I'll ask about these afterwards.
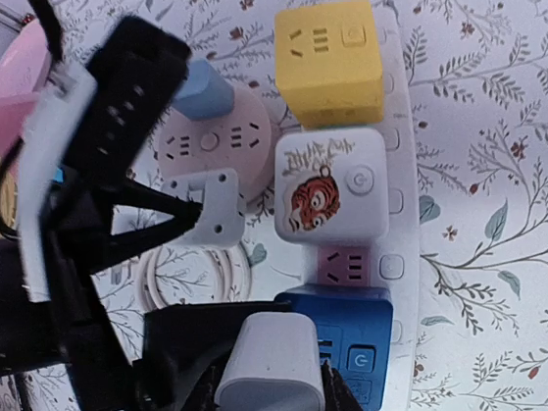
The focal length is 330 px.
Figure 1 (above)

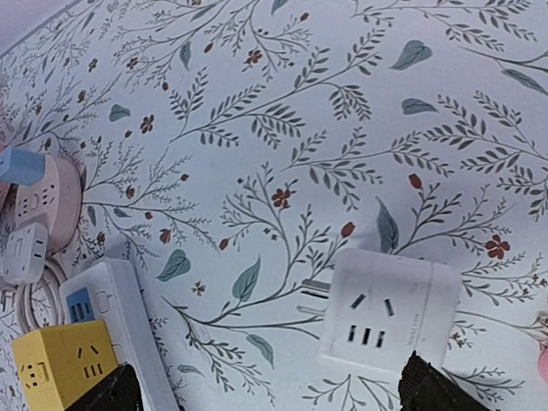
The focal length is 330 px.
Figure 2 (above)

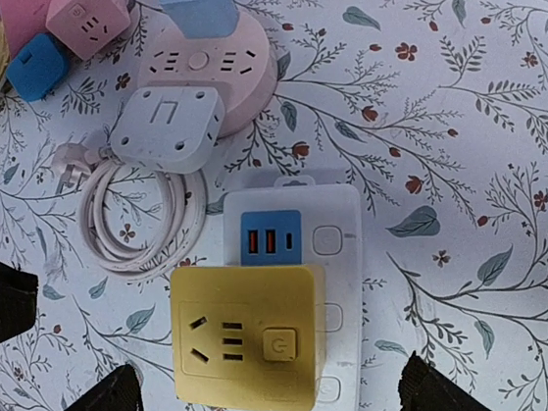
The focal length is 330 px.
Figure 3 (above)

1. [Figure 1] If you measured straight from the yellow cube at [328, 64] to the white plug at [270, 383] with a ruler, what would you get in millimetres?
About 155 millimeters
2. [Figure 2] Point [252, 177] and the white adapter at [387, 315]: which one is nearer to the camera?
The white adapter at [387, 315]
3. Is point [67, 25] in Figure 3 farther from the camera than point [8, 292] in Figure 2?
No
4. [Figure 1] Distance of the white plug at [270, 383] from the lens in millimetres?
About 70 millimeters
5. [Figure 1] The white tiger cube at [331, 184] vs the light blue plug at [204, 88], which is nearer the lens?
The white tiger cube
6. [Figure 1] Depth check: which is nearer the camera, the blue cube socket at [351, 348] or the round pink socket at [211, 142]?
The blue cube socket
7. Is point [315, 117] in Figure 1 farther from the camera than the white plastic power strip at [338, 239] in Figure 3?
Yes
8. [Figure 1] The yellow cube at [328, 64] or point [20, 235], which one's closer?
Point [20, 235]
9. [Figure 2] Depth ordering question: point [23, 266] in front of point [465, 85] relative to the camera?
No
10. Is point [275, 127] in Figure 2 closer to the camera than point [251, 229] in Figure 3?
No
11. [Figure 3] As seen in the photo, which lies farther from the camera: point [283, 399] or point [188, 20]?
Point [188, 20]
